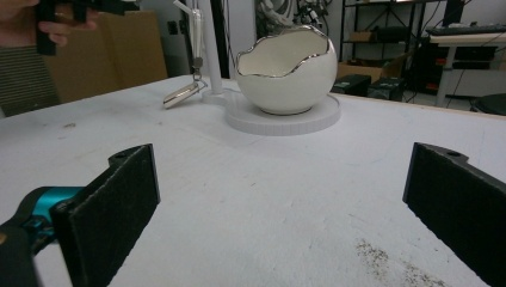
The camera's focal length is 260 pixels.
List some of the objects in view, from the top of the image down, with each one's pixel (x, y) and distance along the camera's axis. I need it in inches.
- keyboard: [488, 29], 43.0 in
- cardboard box: [358, 36], 108.2 in
- cardboard box: [125, 52], 66.0 in
- cardboard box: [376, 69], 87.1 in
- white ceramic bowl: [290, 72], 11.5 in
- black stool: [494, 104], 33.9 in
- round white base: [240, 113], 14.4 in

